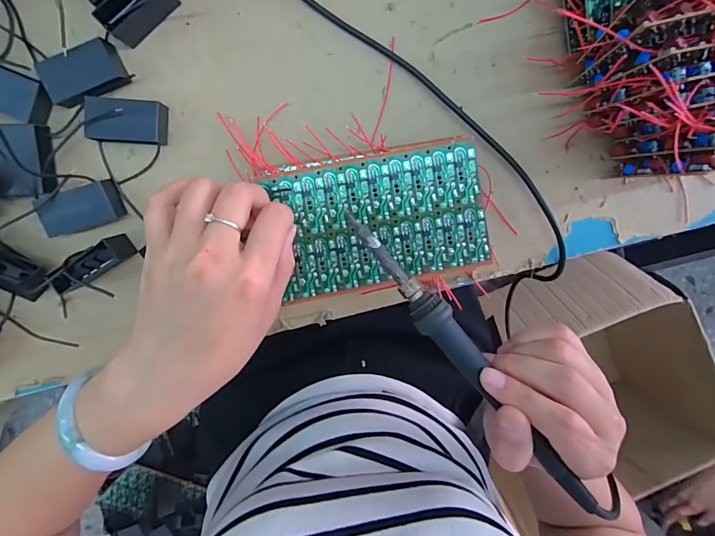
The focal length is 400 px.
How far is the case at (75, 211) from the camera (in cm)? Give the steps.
Edges: (40, 222), (120, 196)
True size ≈ 6.0 cm
Size in pixels = √((120 - 40)² + (222 - 196)²) = 84 px
Distance = focal length × true size / size in pixels = 400 × 6.0 / 84 = 28.6 cm
